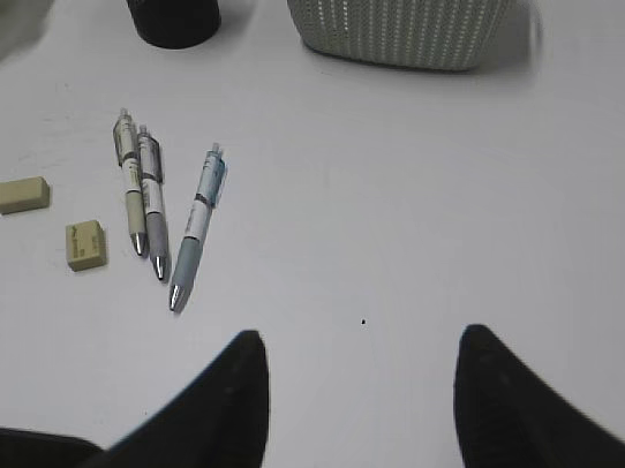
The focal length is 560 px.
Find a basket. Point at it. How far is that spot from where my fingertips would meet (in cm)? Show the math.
Where the fingertips would meet: pixel (366, 374), depth ≈ 12.1 cm
Basket: pixel (398, 28), depth ≈ 45.4 cm
Forward = object depth − fingertip depth = 45.4 − 12.1 = 33.3 cm
Right of the fingertips ≈ 2.3 cm
Down from the fingertips ≈ -20.7 cm
Distance = √(forward² + right² + down²) = √(33.3² + 2.3² + (-20.7)²) = 39.3 cm
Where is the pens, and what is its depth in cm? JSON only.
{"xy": [197, 225], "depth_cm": 38.8}
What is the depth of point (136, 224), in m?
0.382
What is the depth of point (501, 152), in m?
0.441
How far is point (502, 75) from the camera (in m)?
0.491
